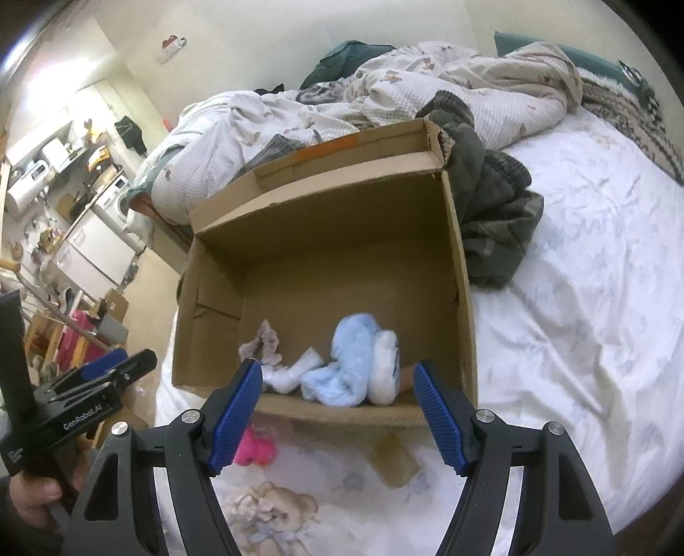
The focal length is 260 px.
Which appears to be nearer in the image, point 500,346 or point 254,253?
point 500,346

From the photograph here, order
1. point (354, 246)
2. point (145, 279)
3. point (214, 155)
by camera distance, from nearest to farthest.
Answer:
point (354, 246) < point (214, 155) < point (145, 279)

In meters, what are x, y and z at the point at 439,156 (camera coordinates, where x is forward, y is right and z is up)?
(0.199, 0.089, 0.125)

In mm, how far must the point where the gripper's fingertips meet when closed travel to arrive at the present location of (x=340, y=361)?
92

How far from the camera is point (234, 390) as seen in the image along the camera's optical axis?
0.09m

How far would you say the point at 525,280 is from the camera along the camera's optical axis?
24.4 cm

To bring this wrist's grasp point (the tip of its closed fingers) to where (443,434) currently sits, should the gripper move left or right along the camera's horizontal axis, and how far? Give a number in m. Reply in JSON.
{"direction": "right", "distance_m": 0.034}

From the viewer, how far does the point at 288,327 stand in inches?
12.27

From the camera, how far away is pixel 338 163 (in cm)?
36.0

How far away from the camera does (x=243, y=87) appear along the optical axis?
112.6 centimetres

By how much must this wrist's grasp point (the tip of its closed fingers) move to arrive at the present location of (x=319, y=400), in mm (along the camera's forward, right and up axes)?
(92, -19, -56)

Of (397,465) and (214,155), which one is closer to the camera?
(397,465)

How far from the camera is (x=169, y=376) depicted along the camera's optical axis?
0.36 m

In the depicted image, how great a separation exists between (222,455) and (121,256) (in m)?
2.98

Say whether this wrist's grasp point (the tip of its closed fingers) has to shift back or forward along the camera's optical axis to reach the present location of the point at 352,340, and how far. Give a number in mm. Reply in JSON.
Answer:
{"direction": "forward", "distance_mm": 88}

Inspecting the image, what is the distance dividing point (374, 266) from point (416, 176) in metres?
0.12

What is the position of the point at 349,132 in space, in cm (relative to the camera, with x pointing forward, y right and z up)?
(44.2, 1.9, 32.1)

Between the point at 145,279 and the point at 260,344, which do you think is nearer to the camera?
the point at 260,344

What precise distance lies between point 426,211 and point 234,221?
0.20 metres

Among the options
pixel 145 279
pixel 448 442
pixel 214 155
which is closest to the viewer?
pixel 448 442

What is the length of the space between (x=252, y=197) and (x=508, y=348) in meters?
0.42

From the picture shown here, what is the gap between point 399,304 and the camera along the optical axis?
0.27 metres

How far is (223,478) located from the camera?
23.8 cm

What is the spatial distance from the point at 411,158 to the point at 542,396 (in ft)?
0.92

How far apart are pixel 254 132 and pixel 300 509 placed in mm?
699

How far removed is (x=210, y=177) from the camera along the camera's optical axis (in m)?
0.47

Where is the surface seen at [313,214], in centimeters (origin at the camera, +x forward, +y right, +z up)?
(24.9, -2.6, 8.1)
